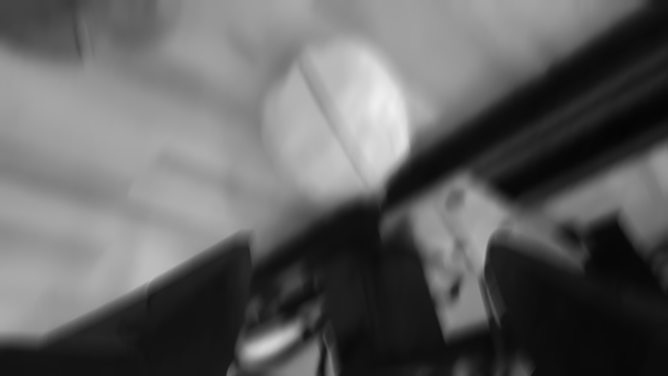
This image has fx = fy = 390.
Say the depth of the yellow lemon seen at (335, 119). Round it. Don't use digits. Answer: Eleven centimetres
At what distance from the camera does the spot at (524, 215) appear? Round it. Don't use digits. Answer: Twenty-one centimetres
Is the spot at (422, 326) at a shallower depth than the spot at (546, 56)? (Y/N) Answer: N
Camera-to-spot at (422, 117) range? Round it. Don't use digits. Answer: Seventeen centimetres
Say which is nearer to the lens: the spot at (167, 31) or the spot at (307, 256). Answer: The spot at (167, 31)
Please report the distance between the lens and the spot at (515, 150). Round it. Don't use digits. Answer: Sixteen centimetres
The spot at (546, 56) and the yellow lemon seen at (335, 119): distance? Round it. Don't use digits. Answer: Ten centimetres
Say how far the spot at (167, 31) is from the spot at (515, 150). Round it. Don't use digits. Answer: Fourteen centimetres
